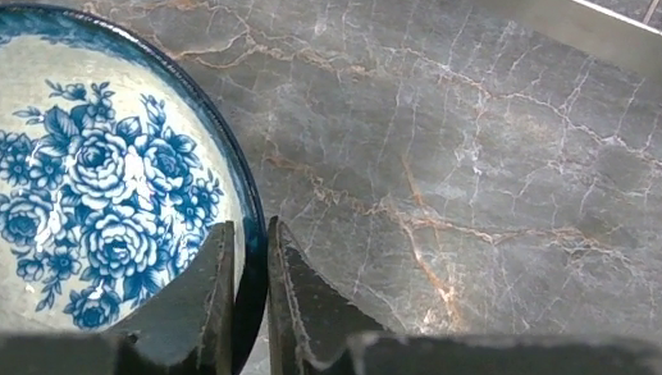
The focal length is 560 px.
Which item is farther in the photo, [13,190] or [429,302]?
[429,302]

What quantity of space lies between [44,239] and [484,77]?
0.176m

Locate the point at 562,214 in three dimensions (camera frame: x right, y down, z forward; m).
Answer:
(0.088, 0.010, 0.226)

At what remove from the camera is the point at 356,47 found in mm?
235

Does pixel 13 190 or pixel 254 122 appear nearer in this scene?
pixel 13 190

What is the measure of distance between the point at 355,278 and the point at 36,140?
13.2cm

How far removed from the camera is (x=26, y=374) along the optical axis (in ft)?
0.102

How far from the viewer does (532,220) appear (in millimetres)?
226

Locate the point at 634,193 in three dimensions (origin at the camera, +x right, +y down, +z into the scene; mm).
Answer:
(113, 2, 224)

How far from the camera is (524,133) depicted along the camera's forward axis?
0.748 feet

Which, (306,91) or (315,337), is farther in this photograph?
(306,91)

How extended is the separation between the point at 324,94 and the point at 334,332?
0.167 meters

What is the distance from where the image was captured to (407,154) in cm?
23.1

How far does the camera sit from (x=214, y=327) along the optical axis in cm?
7.9

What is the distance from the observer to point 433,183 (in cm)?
23.0

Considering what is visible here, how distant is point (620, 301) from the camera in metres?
0.223

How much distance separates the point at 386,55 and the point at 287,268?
0.148 metres

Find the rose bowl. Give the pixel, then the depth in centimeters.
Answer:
[90, 196], 16.7 centimeters

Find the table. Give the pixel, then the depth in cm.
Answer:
[512, 183], 22.7 cm
